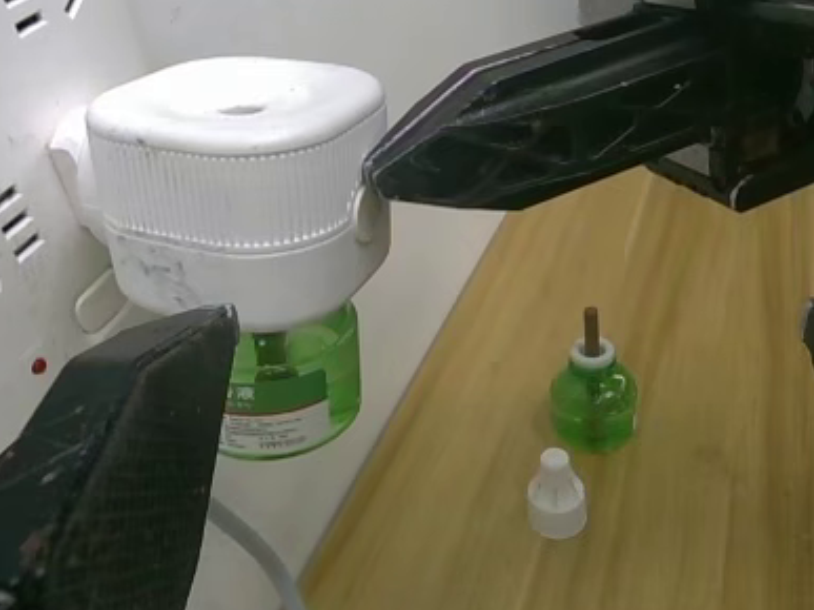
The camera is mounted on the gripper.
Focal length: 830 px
Sweeping a vertical line from the image's left edge toward its right, would it reach the white cap at (560,493) before the green liquid bottle at (289,390)? -> No.
To keep a tool well away from the green liquid bottle at (289,390), on which side of the white cap at (560,493) should it wait, right or left in the image? -> Right.
If your eyes travel down the frame, which of the white cap at (560,493) or the green liquid bottle at (289,390) is the final one they meet? -> The white cap.
